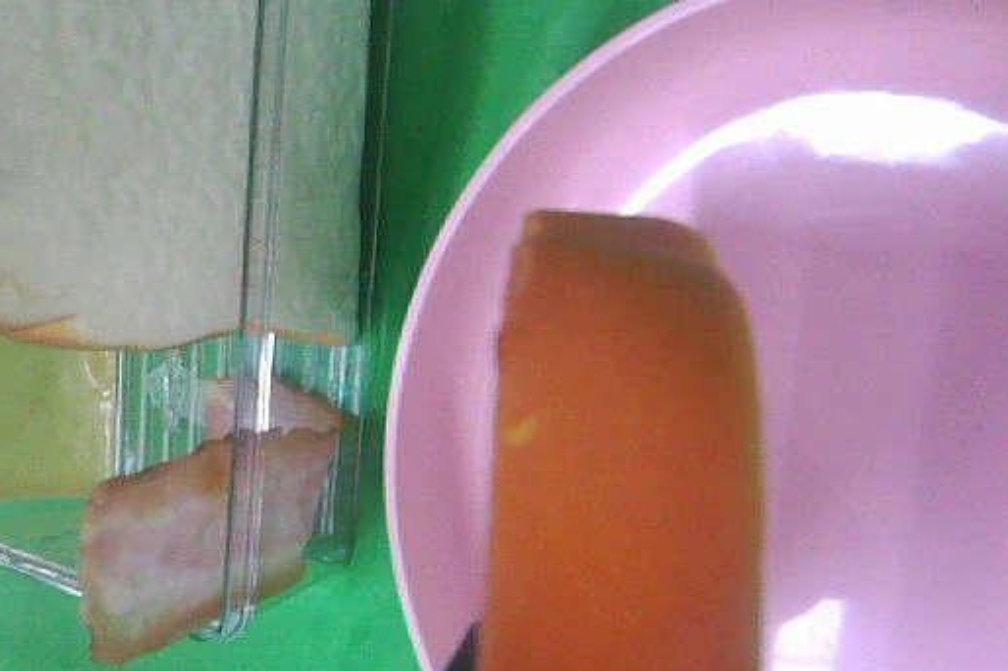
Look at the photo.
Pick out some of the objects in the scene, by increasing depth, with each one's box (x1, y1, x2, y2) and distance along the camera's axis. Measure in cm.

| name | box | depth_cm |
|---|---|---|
| ham slice | [80, 428, 337, 663] | 20.0 |
| ham slice | [202, 377, 345, 439] | 25.5 |

